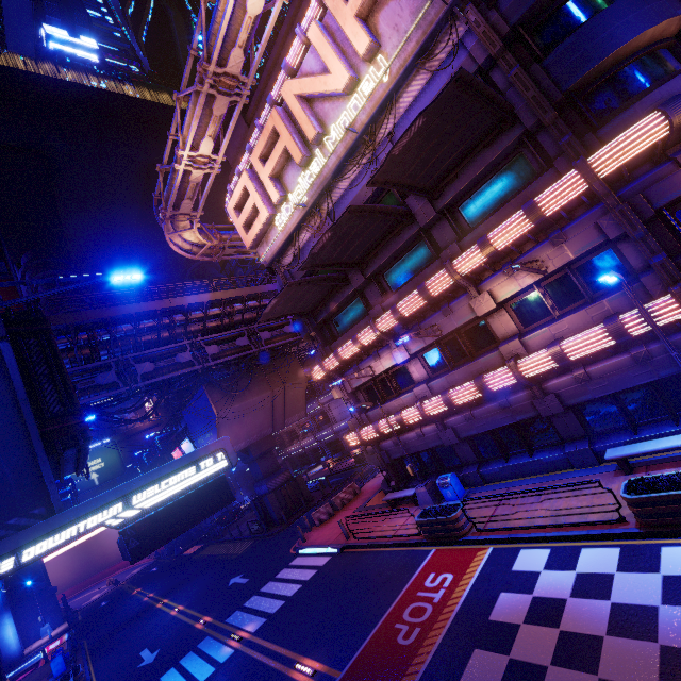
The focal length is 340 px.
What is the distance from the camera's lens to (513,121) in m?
11.8

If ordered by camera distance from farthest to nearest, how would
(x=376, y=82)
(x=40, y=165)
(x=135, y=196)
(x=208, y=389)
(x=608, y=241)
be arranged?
1. (x=135, y=196)
2. (x=40, y=165)
3. (x=208, y=389)
4. (x=376, y=82)
5. (x=608, y=241)

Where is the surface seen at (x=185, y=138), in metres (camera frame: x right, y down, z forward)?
(-9.00, -11.72, 19.80)

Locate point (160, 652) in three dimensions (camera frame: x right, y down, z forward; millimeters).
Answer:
(-9402, 16280, 17750)

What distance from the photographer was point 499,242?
12523 mm

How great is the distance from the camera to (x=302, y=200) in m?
18.4

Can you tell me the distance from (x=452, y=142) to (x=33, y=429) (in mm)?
14630

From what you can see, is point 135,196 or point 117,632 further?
point 135,196

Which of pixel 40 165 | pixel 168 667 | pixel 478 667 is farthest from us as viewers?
pixel 40 165

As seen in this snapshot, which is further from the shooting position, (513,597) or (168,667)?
(168,667)

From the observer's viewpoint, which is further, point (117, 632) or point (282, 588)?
point (117, 632)

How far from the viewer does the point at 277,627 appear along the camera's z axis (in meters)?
14.1

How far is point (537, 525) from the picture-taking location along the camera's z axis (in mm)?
11039

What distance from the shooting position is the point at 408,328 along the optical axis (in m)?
17.2

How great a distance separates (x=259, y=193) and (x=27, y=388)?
1540 centimetres

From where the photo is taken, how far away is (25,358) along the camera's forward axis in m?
8.69

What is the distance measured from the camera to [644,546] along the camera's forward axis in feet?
28.0

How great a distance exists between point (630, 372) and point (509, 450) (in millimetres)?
6144

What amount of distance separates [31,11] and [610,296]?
374 feet

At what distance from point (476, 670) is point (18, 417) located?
11452 mm

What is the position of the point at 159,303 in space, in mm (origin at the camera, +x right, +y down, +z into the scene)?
(-12854, -2601, 24125)

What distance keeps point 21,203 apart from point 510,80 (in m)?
75.6

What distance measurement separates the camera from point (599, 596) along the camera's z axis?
25.8 ft
